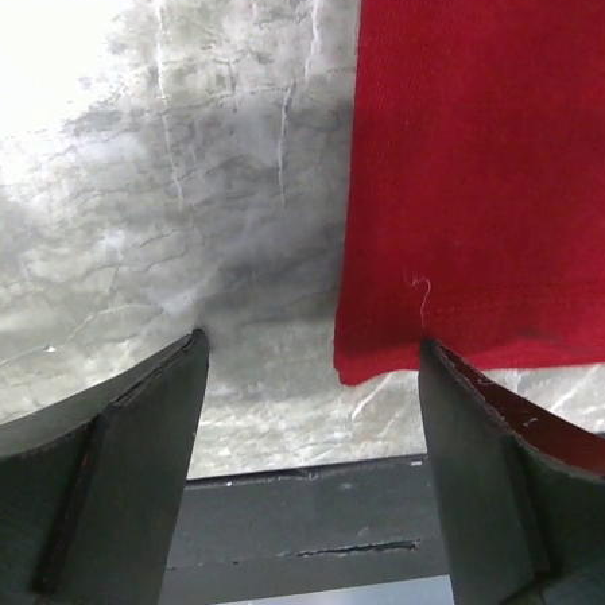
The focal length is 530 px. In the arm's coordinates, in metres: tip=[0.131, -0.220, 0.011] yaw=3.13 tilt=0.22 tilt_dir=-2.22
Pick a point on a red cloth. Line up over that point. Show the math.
Red cloth: at (557, 193)
Going straight down, the gripper lands at: (309, 333)
Offset right in the image: about 0.058 m
Offset up in the image: about 0.047 m
Image right, in the arm's axes = (cos(yaw), sin(yaw)) = (cos(3.13), sin(3.13)) = (-1.000, 0.012)
Image up, in the arm's axes = (-sin(yaw), cos(yaw)) = (-0.012, -1.000)
Move = offset right * image right + offset up * image up = 0.058 * (-1.000, 0.012) + 0.047 * (-0.012, -1.000) = (-0.059, -0.046) m
New position = tip + move = (0.131, -0.220) + (-0.059, -0.046) = (0.072, -0.266) m
Distance to move = sqrt((-0.059)^2 + (-0.046)^2) = 0.075 m
Already lined up (within 0.02 m)? 0.075 >= 0.02, so no
